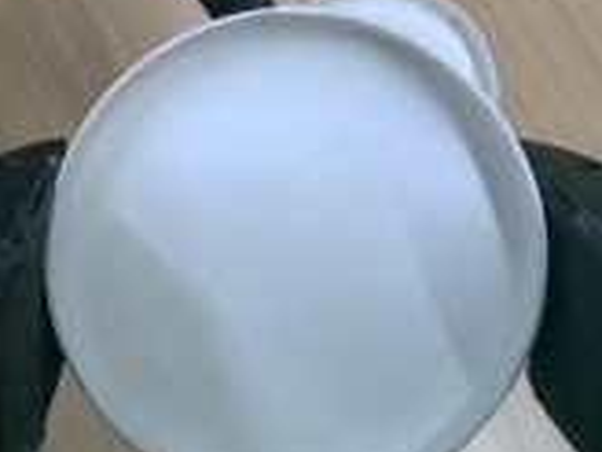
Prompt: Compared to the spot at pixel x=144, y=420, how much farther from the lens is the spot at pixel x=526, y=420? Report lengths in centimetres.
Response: About 26.6cm

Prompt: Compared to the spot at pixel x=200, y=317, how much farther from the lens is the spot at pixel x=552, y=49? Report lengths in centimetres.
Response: About 30.4cm

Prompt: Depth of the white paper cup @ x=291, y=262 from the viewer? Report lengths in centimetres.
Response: About 8.8cm

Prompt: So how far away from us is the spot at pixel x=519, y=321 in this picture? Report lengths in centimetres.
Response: About 9.0cm

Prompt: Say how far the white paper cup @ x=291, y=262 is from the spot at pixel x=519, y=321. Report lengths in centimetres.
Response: About 2.5cm

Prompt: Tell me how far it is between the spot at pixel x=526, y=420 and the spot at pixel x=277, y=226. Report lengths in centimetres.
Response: About 29.2cm

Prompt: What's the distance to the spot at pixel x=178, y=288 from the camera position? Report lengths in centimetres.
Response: About 8.7cm

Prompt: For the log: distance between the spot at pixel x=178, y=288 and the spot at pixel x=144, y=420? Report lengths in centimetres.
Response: About 1.4cm

